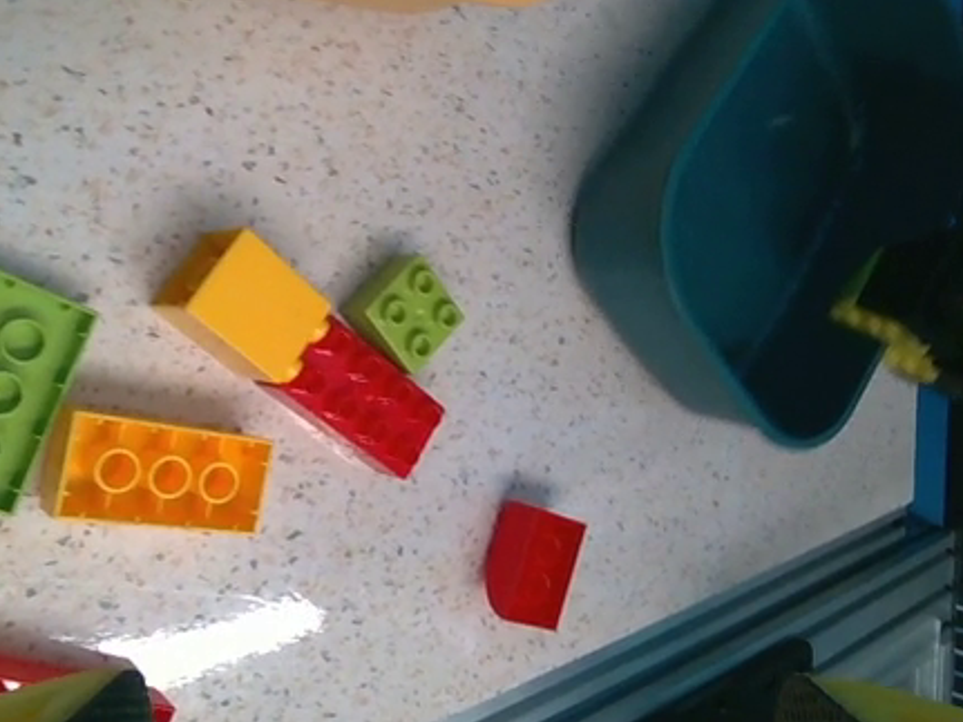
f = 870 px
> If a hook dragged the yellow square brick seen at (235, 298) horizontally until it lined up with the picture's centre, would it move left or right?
right
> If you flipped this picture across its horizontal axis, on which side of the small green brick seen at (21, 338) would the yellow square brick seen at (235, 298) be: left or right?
right
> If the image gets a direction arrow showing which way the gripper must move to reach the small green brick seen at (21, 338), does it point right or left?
left
